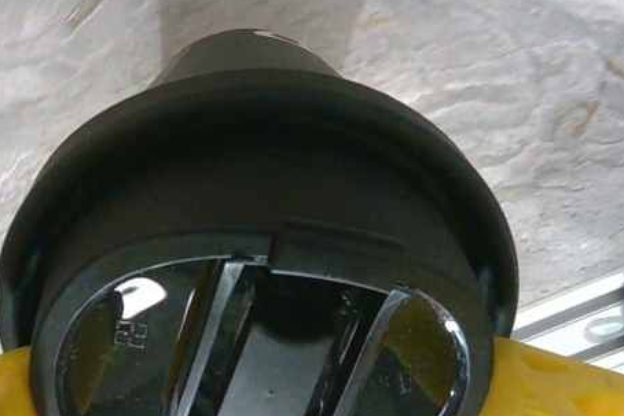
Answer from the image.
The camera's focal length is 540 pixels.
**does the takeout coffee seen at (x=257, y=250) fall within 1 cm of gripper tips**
nope

